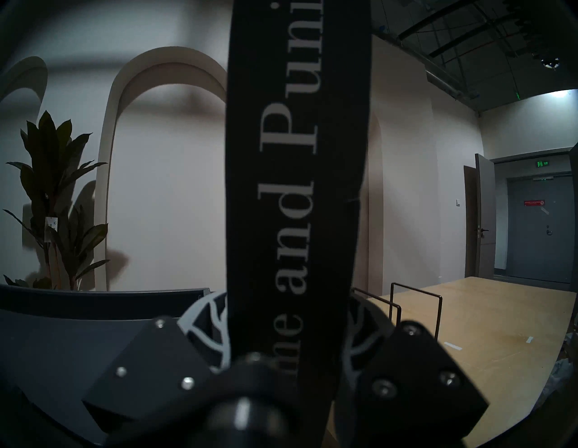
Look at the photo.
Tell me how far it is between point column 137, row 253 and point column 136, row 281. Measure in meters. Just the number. 0.189
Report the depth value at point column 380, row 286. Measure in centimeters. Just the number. 186.8
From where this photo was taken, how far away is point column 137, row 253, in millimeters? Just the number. 1342
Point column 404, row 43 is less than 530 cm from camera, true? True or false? True
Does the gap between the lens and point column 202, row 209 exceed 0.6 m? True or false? True
